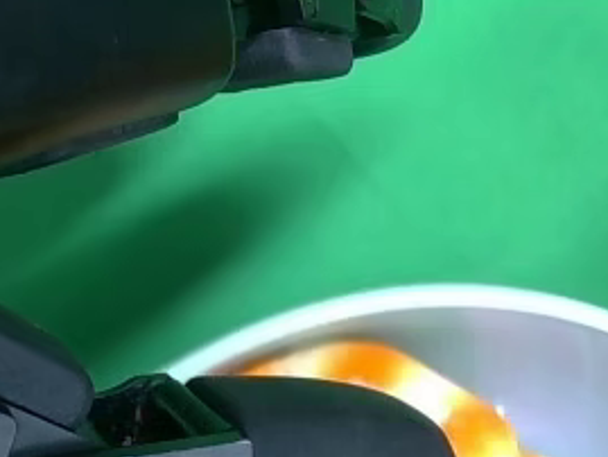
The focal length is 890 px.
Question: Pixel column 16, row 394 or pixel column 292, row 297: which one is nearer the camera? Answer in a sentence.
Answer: From the camera's viewpoint, the closer of pixel column 16, row 394 and pixel column 292, row 297 is pixel column 16, row 394.

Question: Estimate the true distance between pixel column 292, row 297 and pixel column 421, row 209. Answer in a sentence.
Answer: A straight line from pixel column 292, row 297 to pixel column 421, row 209 would be 0.046 metres long.

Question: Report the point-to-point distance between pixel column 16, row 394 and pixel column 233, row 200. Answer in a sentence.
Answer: The straight-line distance between pixel column 16, row 394 and pixel column 233, row 200 is 0.145 metres.

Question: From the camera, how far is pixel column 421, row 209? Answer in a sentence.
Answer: Pixel column 421, row 209 has a depth from the camera of 0.255 metres.

